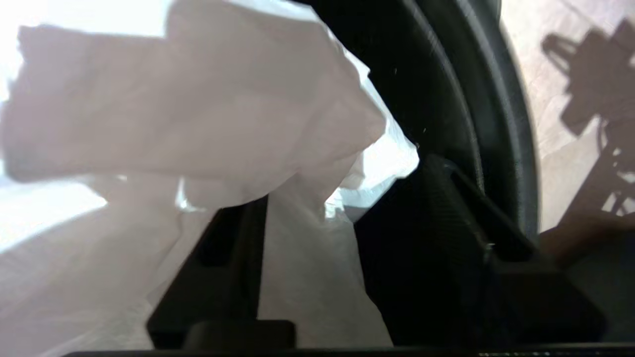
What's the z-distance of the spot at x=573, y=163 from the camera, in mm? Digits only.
426
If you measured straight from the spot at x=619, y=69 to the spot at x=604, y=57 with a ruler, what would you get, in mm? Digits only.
28
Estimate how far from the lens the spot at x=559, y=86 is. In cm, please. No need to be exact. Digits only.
40
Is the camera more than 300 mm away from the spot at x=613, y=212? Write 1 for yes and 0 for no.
1
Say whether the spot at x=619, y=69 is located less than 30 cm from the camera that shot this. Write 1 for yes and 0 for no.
0
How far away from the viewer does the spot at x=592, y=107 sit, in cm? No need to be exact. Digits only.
41
